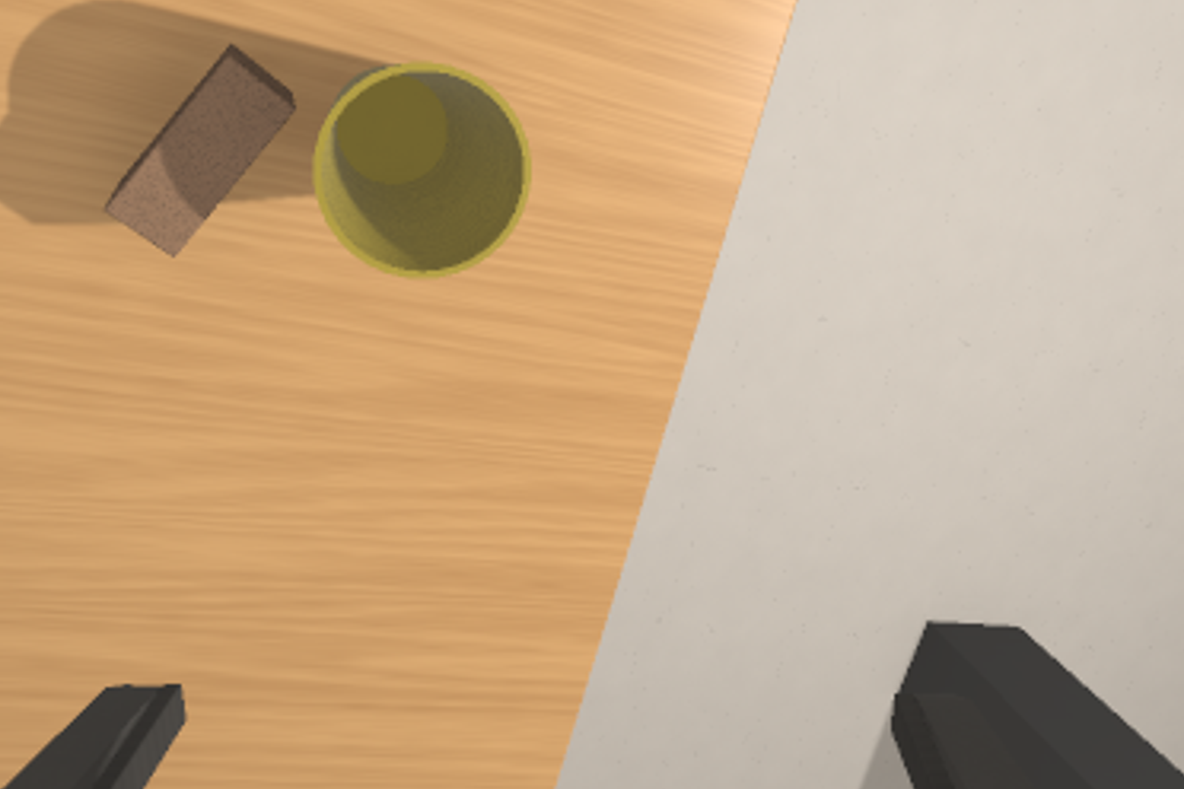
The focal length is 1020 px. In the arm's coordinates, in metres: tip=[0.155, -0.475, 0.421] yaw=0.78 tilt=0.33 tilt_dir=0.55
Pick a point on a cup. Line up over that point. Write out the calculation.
Cup: at (421, 170)
Where the gripper would land: (340, 171)
Error right in the picture ≈ 0.039 m
Error up in the picture ≈ -0.009 m
Picture right, in the arm's axes = (cos(yaw), sin(yaw)) = (cos(0.78), sin(0.78)) = (0.711, 0.703)
Picture up, in the arm's axes = (-sin(yaw), cos(yaw)) = (-0.703, 0.711)
Move = error right × picture right + error up × picture up = 0.039 × (0.711, 0.703) + (-0.009) × (-0.703, 0.711) = (0.034, 0.021) m
Target = tip + move = (0.155, -0.475) + (0.034, 0.021) = (0.189, -0.454) m
Distance to move = √(0.034² + 0.021²) = 0.040 m
Already lined up (within 0.02 m)? 0.040 ≥ 0.02, so no
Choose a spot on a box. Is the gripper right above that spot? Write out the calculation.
Box: at (202, 151)
Where the gripper would land: (340, 171)
Error right in the picture ≈ -0.052 m
Error up in the picture ≈ 0.015 m
Picture right, in the arm's axes = (cos(yaw), sin(yaw)) = (cos(0.78), sin(0.78)) = (0.711, 0.703)
Picture up, in the arm's axes = (-sin(yaw), cos(yaw)) = (-0.703, 0.711)
Move = error right × picture right + error up × picture up = -0.052 × (0.711, 0.703) + 0.015 × (-0.703, 0.711) = (-0.048, -0.026) m
Target = tip + move = (0.155, -0.475) + (-0.048, -0.026) = (0.107, -0.501) m
Distance to move = √((-0.048)² + (-0.026)²) = 0.055 m
Lined up (within 0.02 m)? 0.055 ≥ 0.02, so no
